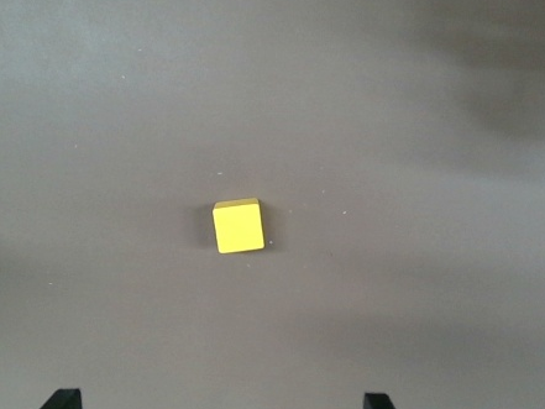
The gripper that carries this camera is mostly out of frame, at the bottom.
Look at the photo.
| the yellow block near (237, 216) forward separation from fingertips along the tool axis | 35.1 cm |
